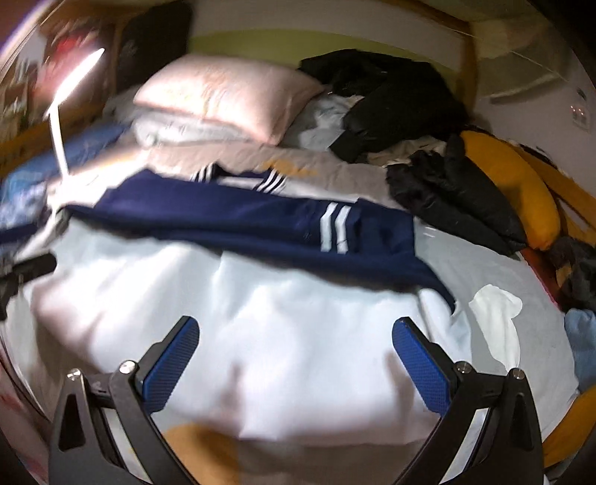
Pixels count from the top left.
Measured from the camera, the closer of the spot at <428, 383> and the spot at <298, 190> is the spot at <428, 383>.
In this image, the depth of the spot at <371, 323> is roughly 0.162 metres.
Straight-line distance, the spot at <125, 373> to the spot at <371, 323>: 0.160 metres.
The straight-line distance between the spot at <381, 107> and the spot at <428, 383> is 0.722 metres.
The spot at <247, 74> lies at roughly 0.584 metres from the camera.
